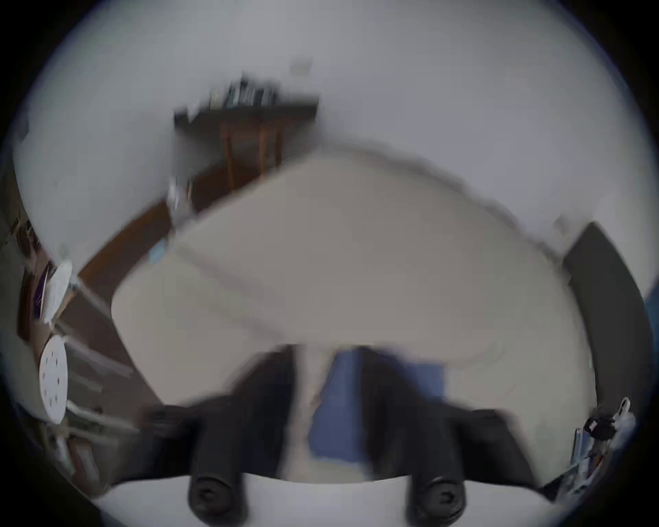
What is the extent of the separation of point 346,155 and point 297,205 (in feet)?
2.12

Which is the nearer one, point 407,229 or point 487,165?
point 407,229

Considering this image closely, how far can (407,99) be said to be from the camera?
0.85 metres

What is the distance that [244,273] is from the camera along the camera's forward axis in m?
0.41

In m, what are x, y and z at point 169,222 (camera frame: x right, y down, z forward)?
(-1.114, -0.287, 1.035)

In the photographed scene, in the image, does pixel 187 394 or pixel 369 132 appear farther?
pixel 369 132

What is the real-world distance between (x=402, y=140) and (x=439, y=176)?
0.35 metres

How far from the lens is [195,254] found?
0.43 meters

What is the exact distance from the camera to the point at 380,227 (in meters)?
0.60

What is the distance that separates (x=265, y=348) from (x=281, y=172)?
736 millimetres

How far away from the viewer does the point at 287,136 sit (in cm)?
136.7

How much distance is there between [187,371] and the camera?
9.87 inches

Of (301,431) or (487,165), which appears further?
(487,165)

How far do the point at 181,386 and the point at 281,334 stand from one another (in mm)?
216

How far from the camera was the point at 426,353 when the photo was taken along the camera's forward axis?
34.1 centimetres

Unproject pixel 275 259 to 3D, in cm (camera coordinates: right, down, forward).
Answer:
(-13.0, -1.1, 45.5)

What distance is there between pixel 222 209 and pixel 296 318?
457 millimetres

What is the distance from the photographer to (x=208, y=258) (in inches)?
16.76

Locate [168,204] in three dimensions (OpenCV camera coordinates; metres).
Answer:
(-1.100, -0.407, 0.996)

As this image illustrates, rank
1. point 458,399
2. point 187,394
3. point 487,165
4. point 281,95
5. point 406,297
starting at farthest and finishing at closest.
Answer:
point 281,95 → point 487,165 → point 406,297 → point 458,399 → point 187,394

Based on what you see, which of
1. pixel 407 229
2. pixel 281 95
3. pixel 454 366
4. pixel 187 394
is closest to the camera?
pixel 187 394

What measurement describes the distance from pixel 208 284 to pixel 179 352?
162mm

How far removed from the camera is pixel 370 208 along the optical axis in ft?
2.21
